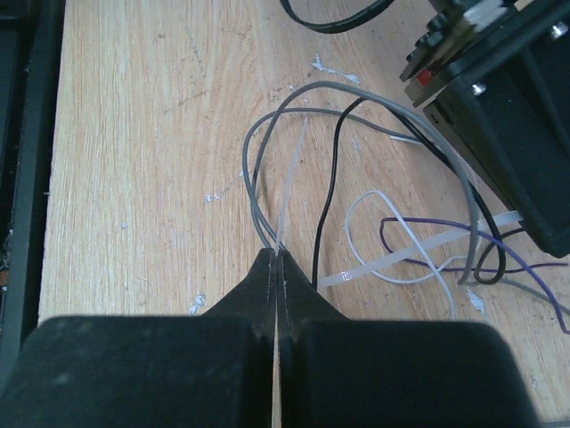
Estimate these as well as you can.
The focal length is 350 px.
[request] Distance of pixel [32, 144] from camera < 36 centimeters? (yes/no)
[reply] yes
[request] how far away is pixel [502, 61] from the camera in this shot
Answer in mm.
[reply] 111 millimeters
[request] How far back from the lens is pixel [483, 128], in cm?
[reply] 12.4 centimeters
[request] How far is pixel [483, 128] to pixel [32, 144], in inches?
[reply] 9.4 inches
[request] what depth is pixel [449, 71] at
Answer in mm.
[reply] 120 millimeters
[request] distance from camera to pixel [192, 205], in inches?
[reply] 8.3 inches
